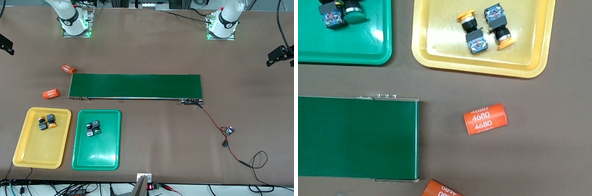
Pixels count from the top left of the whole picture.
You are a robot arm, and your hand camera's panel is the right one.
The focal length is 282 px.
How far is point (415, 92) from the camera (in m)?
0.579
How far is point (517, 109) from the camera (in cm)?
59.7
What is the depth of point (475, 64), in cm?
55.9
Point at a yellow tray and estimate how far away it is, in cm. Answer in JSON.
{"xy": [526, 0], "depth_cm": 55.7}
